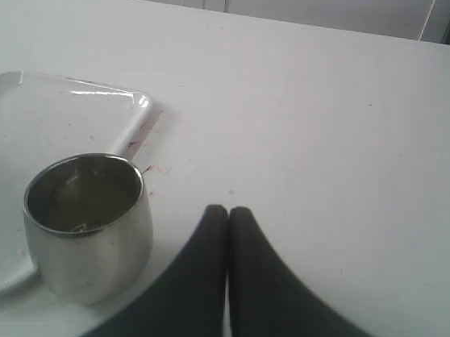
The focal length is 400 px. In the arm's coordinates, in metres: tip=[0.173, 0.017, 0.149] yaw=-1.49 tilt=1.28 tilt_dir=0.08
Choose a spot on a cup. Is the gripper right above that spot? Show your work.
Cup: pixel (87, 214)
Spot straight below the gripper: below the image
Error right in the image: about -0.098 m
Error up in the image: about 0.116 m
Image right, in the arm's axes = (cos(yaw), sin(yaw)) = (cos(-1.49), sin(-1.49)) = (0.081, -0.997)
Image up, in the arm's axes = (-sin(yaw), cos(yaw)) = (0.997, 0.081)
Move = error right * image right + error up * image up = -0.098 * (0.081, -0.997) + 0.116 * (0.997, 0.081) = (0.108, 0.107) m
New position = tip + move = (0.173, 0.017) + (0.108, 0.107) = (0.281, 0.124) m
Distance to move = sqrt(0.108^2 + 0.107^2) = 0.152 m
Lined up (within 0.02 m)? 0.152 >= 0.02, so no
